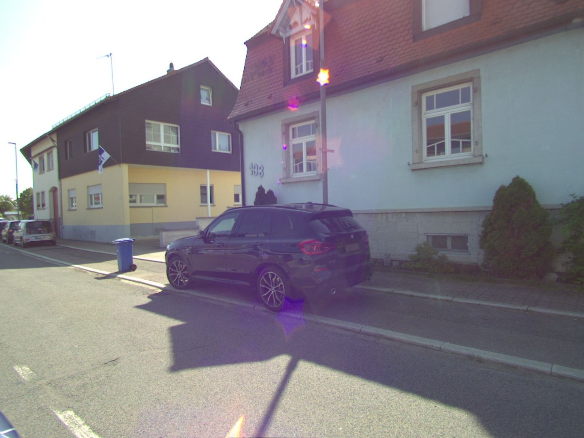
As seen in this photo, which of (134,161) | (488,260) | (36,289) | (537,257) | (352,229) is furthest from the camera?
(134,161)

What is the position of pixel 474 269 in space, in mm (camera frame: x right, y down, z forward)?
(3790, 1019, 7901)

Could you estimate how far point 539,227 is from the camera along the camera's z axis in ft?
22.6

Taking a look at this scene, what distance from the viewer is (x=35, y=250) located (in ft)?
60.0

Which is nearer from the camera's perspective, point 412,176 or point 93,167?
point 412,176

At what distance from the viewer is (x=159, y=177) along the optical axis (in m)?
21.3

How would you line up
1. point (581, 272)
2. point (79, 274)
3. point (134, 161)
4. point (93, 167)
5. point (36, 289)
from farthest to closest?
point (93, 167)
point (134, 161)
point (79, 274)
point (36, 289)
point (581, 272)

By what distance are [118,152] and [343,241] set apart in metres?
16.5

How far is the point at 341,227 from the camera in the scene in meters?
5.65

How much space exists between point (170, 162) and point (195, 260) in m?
14.6

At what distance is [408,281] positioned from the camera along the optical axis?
24.2ft

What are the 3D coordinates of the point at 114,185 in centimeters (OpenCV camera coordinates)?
(-955, -177, 1895)

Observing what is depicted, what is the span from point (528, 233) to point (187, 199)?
1891 cm

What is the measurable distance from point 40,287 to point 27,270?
3822 millimetres

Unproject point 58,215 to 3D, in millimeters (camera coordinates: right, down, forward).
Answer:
(-17381, -254, 25958)

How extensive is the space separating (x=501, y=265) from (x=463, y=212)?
1504 millimetres

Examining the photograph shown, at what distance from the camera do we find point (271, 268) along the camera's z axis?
18.5 ft

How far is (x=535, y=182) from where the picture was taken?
7.34 metres

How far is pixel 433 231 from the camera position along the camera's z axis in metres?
8.61

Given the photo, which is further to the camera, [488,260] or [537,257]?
[488,260]

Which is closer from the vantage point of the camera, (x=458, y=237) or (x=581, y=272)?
(x=581, y=272)

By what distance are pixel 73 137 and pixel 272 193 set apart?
1804 cm

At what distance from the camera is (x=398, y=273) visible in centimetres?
814
